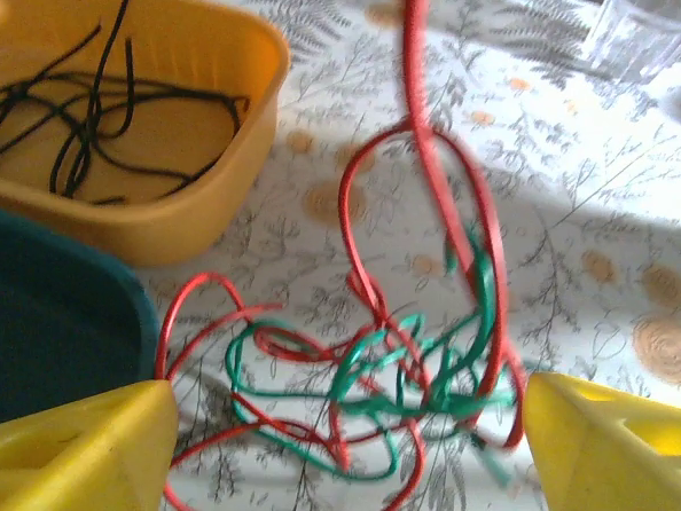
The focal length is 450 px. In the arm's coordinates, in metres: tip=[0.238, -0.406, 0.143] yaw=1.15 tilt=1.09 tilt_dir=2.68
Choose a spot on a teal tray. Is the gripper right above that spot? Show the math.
Teal tray: at (65, 324)
Where the gripper would land: (328, 482)
Error right in the picture ≈ -0.129 m
Error up in the picture ≈ 0.066 m
Picture right, in the arm's axes = (cos(yaw), sin(yaw)) = (cos(1.15), sin(1.15)) = (0.408, 0.913)
Picture up, in the arm's axes = (-sin(yaw), cos(yaw)) = (-0.913, 0.408)
Move = error right * picture right + error up * picture up = -0.129 * (0.408, 0.913) + 0.066 * (-0.913, 0.408) = (-0.113, -0.091) m
Target = tip + move = (0.238, -0.406) + (-0.113, -0.091) = (0.125, -0.497) m
Distance to move = sqrt((-0.113)^2 + (-0.091)^2) = 0.145 m
Lined up (within 0.02 m)? 0.145 >= 0.02, so no
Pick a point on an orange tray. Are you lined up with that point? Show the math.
Orange tray: at (34, 9)
Where the gripper would land: (328, 482)
Error right in the picture ≈ -0.204 m
Error up in the picture ≈ 0.278 m
Picture right, in the arm's axes = (cos(yaw), sin(yaw)) = (cos(1.15), sin(1.15)) = (0.408, 0.913)
Picture up, in the arm's axes = (-sin(yaw), cos(yaw)) = (-0.913, 0.408)
Move = error right * picture right + error up * picture up = -0.204 * (0.408, 0.913) + 0.278 * (-0.913, 0.408) = (-0.337, -0.073) m
Target = tip + move = (0.238, -0.406) + (-0.337, -0.073) = (-0.099, -0.479) m
Distance to move = sqrt((-0.337)^2 + (-0.073)^2) = 0.345 m
Lined up (within 0.02 m)? 0.345 >= 0.02, so no
